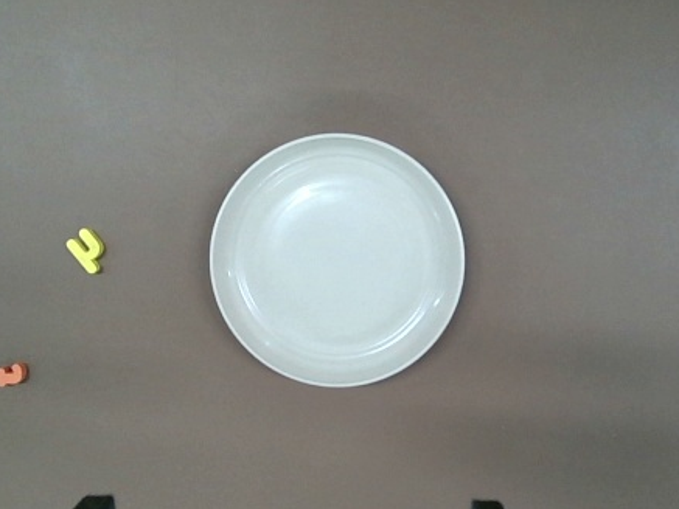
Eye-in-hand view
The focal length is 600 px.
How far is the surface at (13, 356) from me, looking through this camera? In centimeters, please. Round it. Maybe 52cm.
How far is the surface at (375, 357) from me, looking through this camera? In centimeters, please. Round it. Maybe 49cm.
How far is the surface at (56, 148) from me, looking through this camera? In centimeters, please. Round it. Maybe 50cm.
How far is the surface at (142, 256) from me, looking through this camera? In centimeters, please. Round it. Maybe 50cm.
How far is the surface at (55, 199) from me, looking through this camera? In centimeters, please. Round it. Maybe 50cm.
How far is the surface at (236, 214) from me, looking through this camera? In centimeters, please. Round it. Maybe 48cm.
